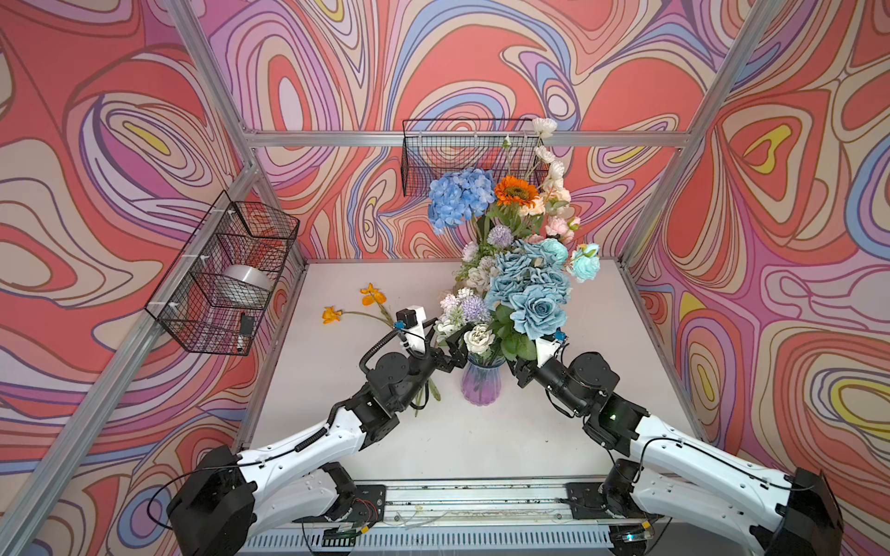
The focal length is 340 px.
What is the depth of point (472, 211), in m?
0.741
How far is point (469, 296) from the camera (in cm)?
73.2
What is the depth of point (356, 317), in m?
1.064
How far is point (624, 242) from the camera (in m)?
1.245
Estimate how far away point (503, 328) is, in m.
0.631
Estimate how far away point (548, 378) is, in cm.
63.0
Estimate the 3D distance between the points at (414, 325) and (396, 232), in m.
0.635
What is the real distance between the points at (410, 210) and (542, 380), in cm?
72.3
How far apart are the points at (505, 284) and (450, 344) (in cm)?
15.2
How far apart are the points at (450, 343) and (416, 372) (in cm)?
8.4
